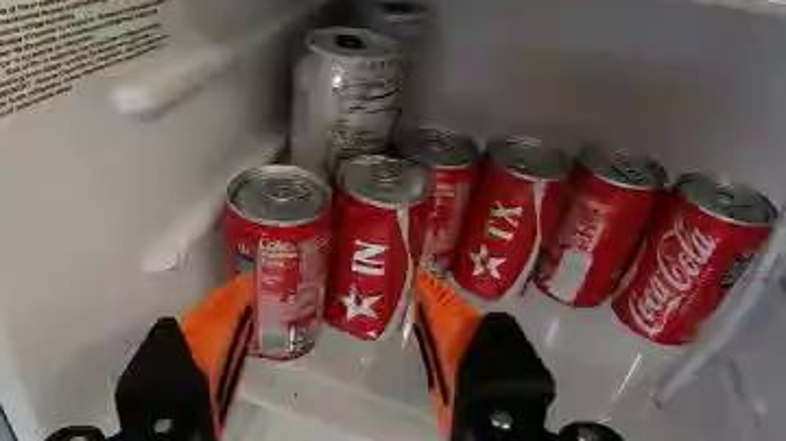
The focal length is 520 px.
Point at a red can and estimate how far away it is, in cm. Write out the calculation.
Position in the image: (715, 225)
Opposite edges: (646, 336), (736, 186)
Size in the image = √((736 − 646)² + (336 − 186)²) = 175 px
Real size ≈ 10.7 cm
Distance from the camera = focal length × real size ÷ size in the image = 520 × 10.7 ÷ 175 = 31.8 cm
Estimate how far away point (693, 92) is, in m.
0.382
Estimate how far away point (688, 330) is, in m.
0.328
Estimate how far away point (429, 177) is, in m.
0.287
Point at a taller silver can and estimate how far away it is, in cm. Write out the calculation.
Position in the image: (350, 73)
Opposite edges: (292, 94), (400, 108)
Size in the image = √((400 − 292)² + (108 − 94)²) = 109 px
Real size ≈ 6.5 cm
Distance from the camera = focal length × real size ÷ size in the image = 520 × 6.5 ÷ 109 = 31.0 cm
